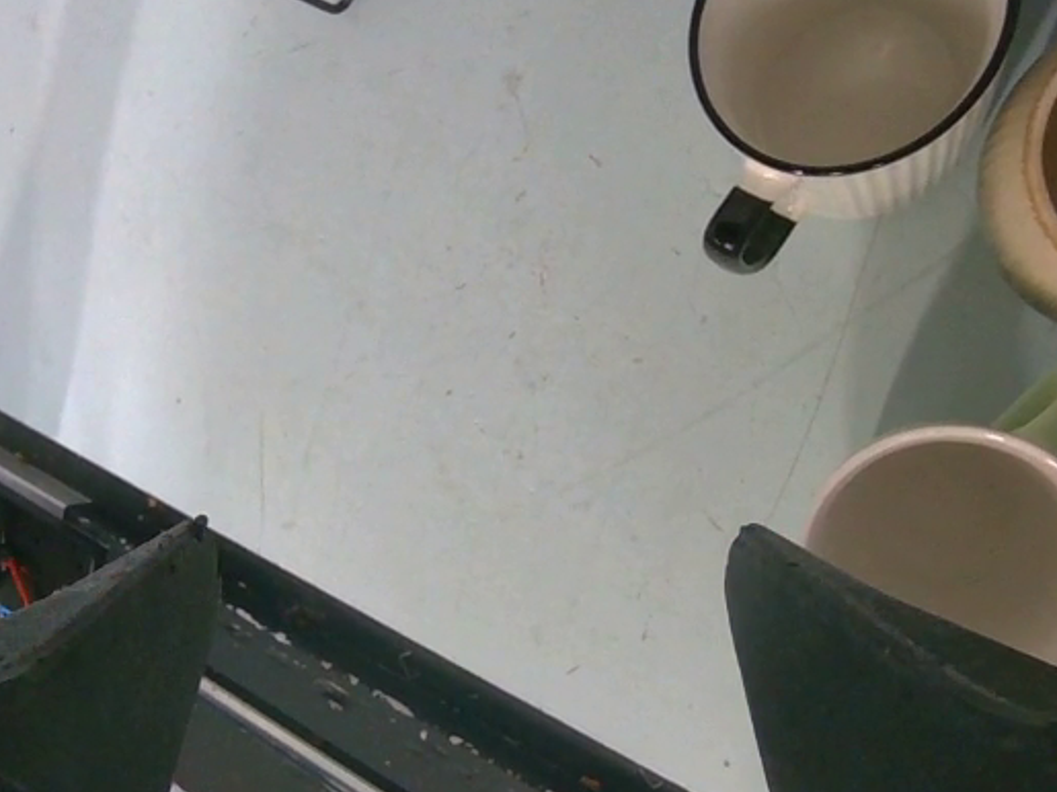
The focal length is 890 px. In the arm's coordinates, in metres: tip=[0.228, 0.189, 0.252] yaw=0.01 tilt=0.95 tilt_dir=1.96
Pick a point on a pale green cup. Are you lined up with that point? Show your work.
Pale green cup: pixel (969, 540)
Where the gripper would land if lowered vertically: (742, 458)
Gap right in the picture ≈ 0.084 m
Gap up in the picture ≈ -0.027 m
Picture right, in the arm's axes = (cos(yaw), sin(yaw)) = (cos(0.01), sin(0.01)) = (1.000, 0.010)
Picture up, in the arm's axes = (-sin(yaw), cos(yaw)) = (-0.010, 1.000)
Move = gap right × picture right + gap up × picture up = 0.084 × (1.000, 0.010) + (-0.027) × (-0.010, 1.000) = (0.084, -0.026) m
Target = tip + move = (0.228, 0.189) + (0.084, -0.026) = (0.312, 0.163) m
Distance to move = √(0.084² + (-0.026)²) = 0.088 m
Lined up (within 0.02 m)? 0.088 ≥ 0.02, so no
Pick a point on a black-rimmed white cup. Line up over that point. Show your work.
Black-rimmed white cup: pixel (852, 68)
Where the gripper would land if lowered vertically: (742, 458)
Gap right in the picture ≈ 0.040 m
Gap up in the picture ≈ 0.150 m
Picture right, in the arm's axes = (cos(yaw), sin(yaw)) = (cos(0.01), sin(0.01)) = (1.000, 0.010)
Picture up, in the arm's axes = (-sin(yaw), cos(yaw)) = (-0.010, 1.000)
Move = gap right × picture right + gap up × picture up = 0.040 × (1.000, 0.010) + 0.150 × (-0.010, 1.000) = (0.038, 0.150) m
Target = tip + move = (0.228, 0.189) + (0.038, 0.150) = (0.266, 0.339) m
Distance to move = √(0.038² + 0.150²) = 0.155 m
Lined up before moving (within 0.02 m)? 0.155 ≥ 0.02, so no
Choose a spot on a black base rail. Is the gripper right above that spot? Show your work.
Black base rail: pixel (464, 725)
Where the gripper would land if lowered vertically: (742, 458)
Gap right in the picture ≈ -0.130 m
Gap up in the picture ≈ -0.135 m
Picture right, in the arm's axes = (cos(yaw), sin(yaw)) = (cos(0.01), sin(0.01)) = (1.000, 0.010)
Picture up, in the arm's axes = (-sin(yaw), cos(yaw)) = (-0.010, 1.000)
Move = gap right × picture right + gap up × picture up = -0.130 × (1.000, 0.010) + (-0.135) × (-0.010, 1.000) = (-0.129, -0.136) m
Target = tip + move = (0.228, 0.189) + (-0.129, -0.136) = (0.099, 0.053) m
Distance to move = √((-0.129)² + (-0.136)²) = 0.187 m
Lined up (within 0.02 m)? 0.187 ≥ 0.02, so no
